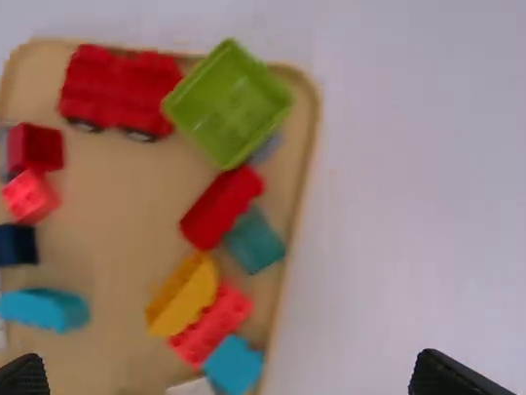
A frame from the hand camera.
1. How much is the width of the green box-shaped block @ (230, 103)? [cm] Answer in a sentence.
That'd be about 6.7 cm.
2. I want the one farther from the camera, the green box-shaped block @ (230, 103) or the wooden tray. Answer in a sentence.
That would be the wooden tray.
